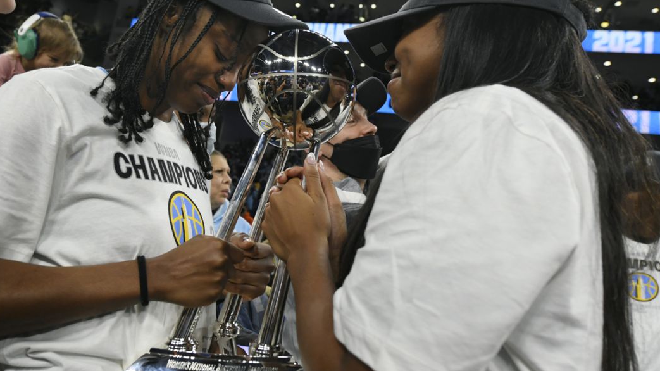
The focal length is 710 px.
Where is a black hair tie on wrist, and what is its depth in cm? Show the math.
Position in the image: (143, 280)
Endpoints: (140, 256), (145, 306)
Span in pixels = √((145 - 140)² + (306 - 256)²) = 50 px
Real span ≈ 6.0 cm
Distance = focal length · real span / span in pixels = 710 · 6.0 / 50 = 85.2 cm
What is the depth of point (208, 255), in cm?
88.5
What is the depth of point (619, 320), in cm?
74.0
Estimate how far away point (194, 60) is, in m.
1.046
